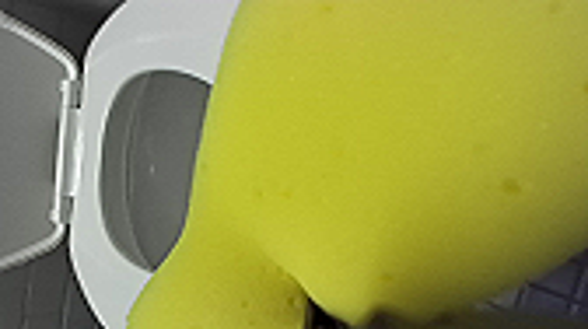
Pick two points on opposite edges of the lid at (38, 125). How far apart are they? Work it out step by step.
True size ≈ 30.1 cm
Edges: (38, 36), (38, 253)
Size in the image = 253 - 36 = 217 px
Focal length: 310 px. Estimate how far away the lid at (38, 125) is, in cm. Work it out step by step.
Distance = focal length × true size / size in the image = 310 × 30.1 / 217 = 43.0 cm
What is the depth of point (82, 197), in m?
0.422
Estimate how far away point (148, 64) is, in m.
0.332
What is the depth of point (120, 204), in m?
0.426
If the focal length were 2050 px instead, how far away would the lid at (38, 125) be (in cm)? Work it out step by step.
Distance = focal length × true size / size in the image = 2050 × 30.1 / 217 = 284.4 cm
